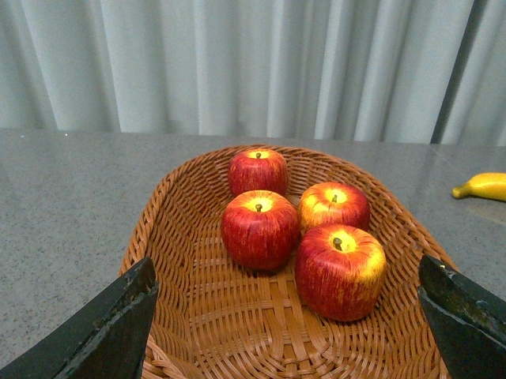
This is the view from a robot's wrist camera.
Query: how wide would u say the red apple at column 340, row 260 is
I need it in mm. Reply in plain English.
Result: Something like 63 mm.
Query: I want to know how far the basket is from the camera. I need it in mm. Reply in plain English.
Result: Estimated at 243 mm.
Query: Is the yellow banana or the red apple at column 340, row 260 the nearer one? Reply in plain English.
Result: The red apple, by the look of it.
